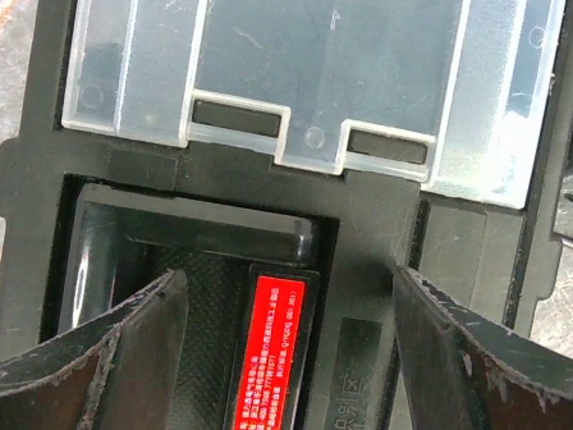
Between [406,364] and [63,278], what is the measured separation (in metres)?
0.100

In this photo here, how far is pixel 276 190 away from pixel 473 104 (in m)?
0.065

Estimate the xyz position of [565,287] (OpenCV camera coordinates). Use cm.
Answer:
(21.8, 5.6, 38.3)

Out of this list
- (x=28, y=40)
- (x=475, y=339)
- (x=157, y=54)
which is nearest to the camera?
(x=475, y=339)

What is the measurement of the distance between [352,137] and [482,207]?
0.153 feet

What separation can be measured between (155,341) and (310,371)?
5.5 centimetres

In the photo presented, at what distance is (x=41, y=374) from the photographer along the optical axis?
77 mm

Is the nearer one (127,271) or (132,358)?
(132,358)

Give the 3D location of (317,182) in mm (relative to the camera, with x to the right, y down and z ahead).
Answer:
(9, -9, 146)

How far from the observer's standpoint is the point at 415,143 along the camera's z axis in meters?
0.148

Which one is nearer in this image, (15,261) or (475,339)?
(475,339)

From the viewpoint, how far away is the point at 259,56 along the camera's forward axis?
14.2 centimetres

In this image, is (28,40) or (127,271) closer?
(127,271)

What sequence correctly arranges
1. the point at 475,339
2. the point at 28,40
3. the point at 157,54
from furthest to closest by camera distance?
the point at 28,40 > the point at 157,54 > the point at 475,339

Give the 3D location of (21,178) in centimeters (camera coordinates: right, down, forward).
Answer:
(-7.3, -1.0, 13.9)

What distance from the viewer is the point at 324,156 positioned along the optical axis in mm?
146

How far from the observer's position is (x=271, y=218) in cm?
14.4

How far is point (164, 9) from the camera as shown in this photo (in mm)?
139

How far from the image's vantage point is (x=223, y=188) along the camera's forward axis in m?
0.144

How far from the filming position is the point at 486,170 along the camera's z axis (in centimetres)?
15.1

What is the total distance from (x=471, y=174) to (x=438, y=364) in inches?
2.73

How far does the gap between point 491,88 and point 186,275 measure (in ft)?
0.356

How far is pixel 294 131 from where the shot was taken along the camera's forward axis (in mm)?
145
